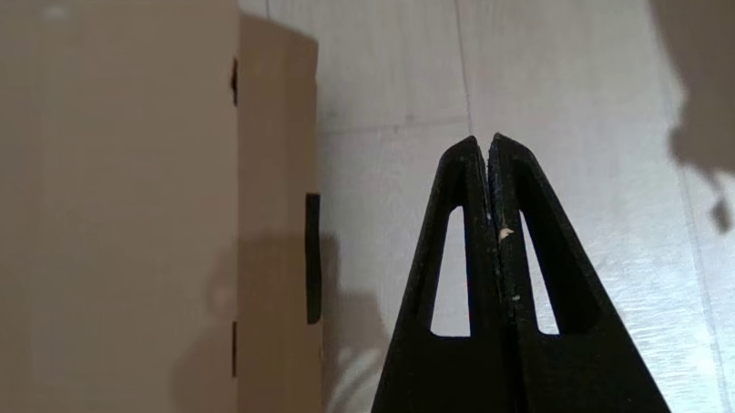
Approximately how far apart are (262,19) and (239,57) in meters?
0.047

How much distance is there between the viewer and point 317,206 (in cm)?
54.8

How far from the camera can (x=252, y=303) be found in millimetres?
488

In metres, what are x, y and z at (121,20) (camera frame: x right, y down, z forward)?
(-0.210, -0.162, 0.524)

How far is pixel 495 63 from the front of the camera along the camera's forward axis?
0.609m

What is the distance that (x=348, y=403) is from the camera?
1.902ft

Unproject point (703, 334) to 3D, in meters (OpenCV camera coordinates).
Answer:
(0.323, 0.124, 0.534)

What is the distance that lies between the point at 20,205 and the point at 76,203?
0.156 ft

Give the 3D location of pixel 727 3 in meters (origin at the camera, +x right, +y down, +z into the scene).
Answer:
(0.389, -0.220, 0.578)

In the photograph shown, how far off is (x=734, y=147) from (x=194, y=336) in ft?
1.761

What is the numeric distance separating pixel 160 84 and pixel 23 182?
0.448 feet

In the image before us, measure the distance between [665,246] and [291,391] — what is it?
0.376 meters

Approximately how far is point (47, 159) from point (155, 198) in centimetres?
10.1

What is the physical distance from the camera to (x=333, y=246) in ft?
1.989

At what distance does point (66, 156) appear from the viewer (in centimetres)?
51.1

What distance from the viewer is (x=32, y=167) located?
514mm

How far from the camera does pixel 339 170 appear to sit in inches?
24.33

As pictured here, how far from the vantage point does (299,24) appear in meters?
0.651
